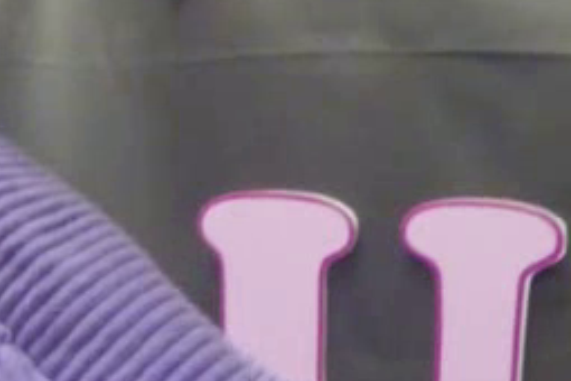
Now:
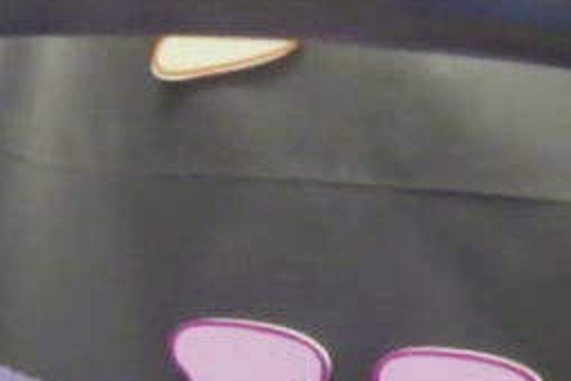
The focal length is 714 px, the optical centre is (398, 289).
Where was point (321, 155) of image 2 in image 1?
[334, 30]
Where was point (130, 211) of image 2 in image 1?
[150, 100]
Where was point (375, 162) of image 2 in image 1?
[386, 32]
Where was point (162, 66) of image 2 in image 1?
out of view
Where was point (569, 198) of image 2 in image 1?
out of view
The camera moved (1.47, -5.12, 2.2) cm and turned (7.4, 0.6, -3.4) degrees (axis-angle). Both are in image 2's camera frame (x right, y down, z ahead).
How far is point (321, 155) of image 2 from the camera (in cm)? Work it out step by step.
Same point in image 1: (334, 30)
Lens distortion: too large to triangulate
Depth ≈ 55.7 cm
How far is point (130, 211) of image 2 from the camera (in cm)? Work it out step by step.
Same point in image 1: (150, 100)
Lens distortion: too large to triangulate
Depth ≈ 59.8 cm
